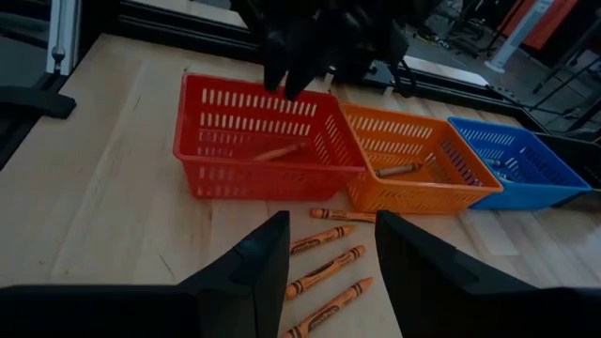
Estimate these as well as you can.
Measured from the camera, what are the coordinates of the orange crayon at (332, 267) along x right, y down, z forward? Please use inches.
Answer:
(0.9, 3.0, 9.5)
